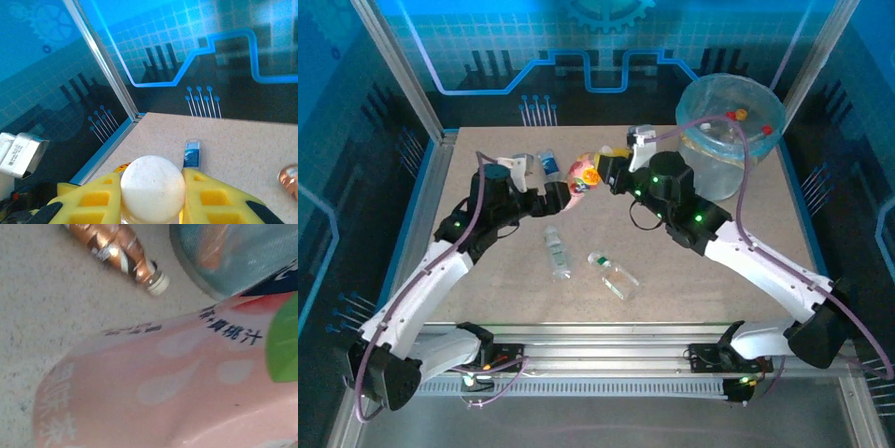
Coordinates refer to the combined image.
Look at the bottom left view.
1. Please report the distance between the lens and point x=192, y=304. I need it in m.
0.537 m.
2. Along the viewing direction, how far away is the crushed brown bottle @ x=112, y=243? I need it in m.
0.431 m.
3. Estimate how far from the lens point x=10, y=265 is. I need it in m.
0.386 m.
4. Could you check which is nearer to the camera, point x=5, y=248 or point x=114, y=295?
Point x=5, y=248.
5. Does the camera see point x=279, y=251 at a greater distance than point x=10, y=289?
Yes.
